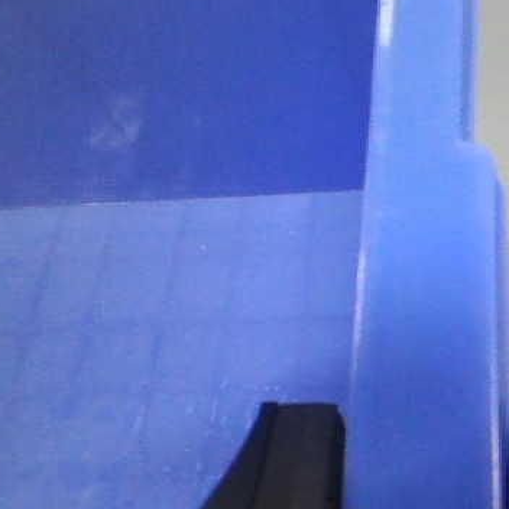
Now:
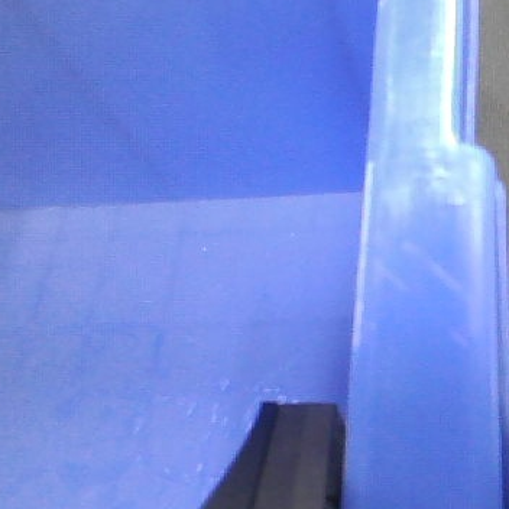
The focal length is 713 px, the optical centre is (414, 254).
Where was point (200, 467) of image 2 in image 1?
[195, 471]
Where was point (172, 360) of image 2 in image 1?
[168, 362]
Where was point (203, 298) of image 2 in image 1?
[199, 300]
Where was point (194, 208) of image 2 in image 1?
[190, 209]
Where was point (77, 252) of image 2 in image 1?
[73, 253]
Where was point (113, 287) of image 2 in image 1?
[109, 288]
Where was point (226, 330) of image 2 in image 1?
[222, 332]
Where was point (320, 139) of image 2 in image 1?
[316, 139]
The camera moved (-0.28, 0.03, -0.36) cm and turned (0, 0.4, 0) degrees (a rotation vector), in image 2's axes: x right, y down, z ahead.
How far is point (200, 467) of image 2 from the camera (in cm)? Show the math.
Match in image 1: (195, 471)
Lens distortion: small
Without the rotation = (195, 471) rotated by (0, -0.4, 0) degrees = (190, 471)
Disparity in x = 190 - 200 = -10 px
Pixels from centre = 190 - 414 = -224 px
Depth = (focal length × move right - pixels from centre × move ahead) / disparity = (713 × (-0.28) - (-224) × (-0.36)) / (-10) = (-199.64 - 80.64) / (-10) = -280.28 / (-10) = 28.0 cm
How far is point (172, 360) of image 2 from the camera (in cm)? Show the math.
Match in image 1: (168, 362)
Lens distortion: small
Without the rotation = (168, 362) rotated by (0, -0.4, 0) degrees = (162, 362)
Disparity in x = 162 - 172 = -10 px
Pixels from centre = 162 - 414 = -252 px
Depth = (focal length × move right - pixels from centre × move ahead) / disparity = (713 × (-0.28) - (-252) × (-0.36)) / (-10) = (-199.64 - 90.72) / (-10) = -290.36 / (-10) = 29.0 cm
